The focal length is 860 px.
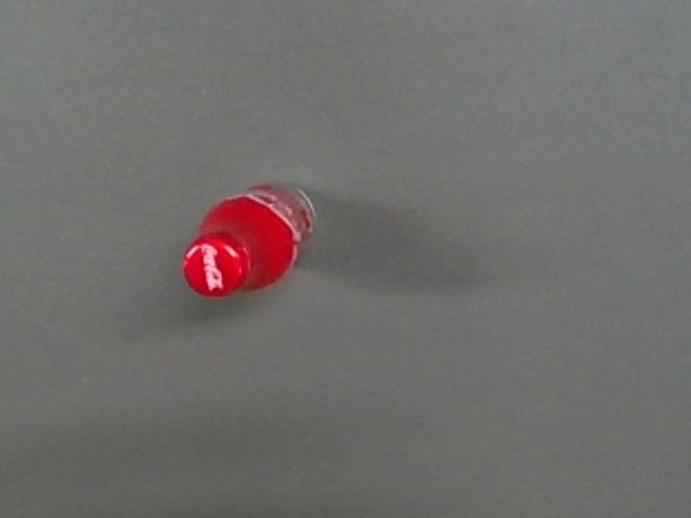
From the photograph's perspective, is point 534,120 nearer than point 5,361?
Yes

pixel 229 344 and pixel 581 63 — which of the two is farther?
pixel 229 344

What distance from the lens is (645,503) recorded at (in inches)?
23.05

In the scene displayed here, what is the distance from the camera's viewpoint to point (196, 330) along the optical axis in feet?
1.922

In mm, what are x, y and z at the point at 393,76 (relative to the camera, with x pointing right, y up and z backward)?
(30, 114, -553)

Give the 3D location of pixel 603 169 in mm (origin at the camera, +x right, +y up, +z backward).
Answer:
(166, 57, -553)

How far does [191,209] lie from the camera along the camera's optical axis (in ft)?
1.881

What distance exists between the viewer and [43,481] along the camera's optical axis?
609 mm

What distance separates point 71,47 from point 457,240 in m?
0.276

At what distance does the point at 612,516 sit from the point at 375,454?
17.5 cm

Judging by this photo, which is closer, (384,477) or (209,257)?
(209,257)

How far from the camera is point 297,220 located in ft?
1.658

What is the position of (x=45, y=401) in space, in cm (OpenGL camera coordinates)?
(-21.2, -10.2, -60.0)

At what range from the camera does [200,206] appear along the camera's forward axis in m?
0.573

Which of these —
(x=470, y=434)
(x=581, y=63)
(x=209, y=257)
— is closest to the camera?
(x=209, y=257)

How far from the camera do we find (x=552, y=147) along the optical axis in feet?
1.816

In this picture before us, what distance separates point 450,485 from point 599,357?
13.7 cm

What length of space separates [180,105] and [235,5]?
71mm

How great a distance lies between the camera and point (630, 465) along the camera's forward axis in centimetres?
58.2

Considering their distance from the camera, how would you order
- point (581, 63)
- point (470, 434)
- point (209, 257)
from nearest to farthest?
point (209, 257) → point (581, 63) → point (470, 434)

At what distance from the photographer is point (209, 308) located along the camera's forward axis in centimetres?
58.3

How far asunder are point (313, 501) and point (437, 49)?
31.9cm

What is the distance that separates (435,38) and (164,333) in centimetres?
26.3
